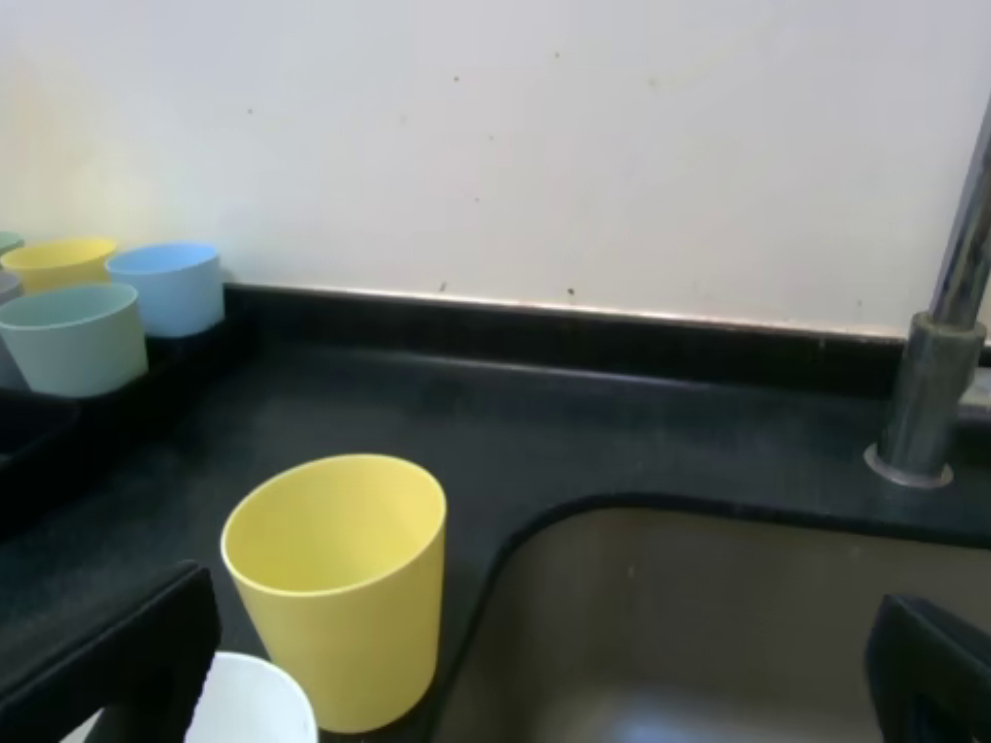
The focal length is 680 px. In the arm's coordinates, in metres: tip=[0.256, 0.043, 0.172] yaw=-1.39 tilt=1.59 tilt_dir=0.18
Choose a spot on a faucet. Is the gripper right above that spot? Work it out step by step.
Faucet: pixel (969, 269)
Where the gripper would land: below the image
Error right in the image ≈ 0.211 m
Error up in the image ≈ 0.263 m
Image right, in the arm's axes = (cos(yaw), sin(yaw)) = (cos(-1.39), sin(-1.39)) = (0.180, -0.984)
Image up, in the arm's axes = (-sin(yaw), cos(yaw)) = (0.984, 0.180)
Move = error right · image right + error up · image up = 0.211 · (0.180, -0.984) + 0.263 · (0.984, 0.180) = (0.297, -0.160) m
Target = tip + move = (0.256, 0.043) + (0.297, -0.160) = (0.553, -0.117) m
Distance to move = √(0.297² + (-0.160)²) = 0.337 m
Lined up (within 0.02 m)? 0.337 ≥ 0.02, so no
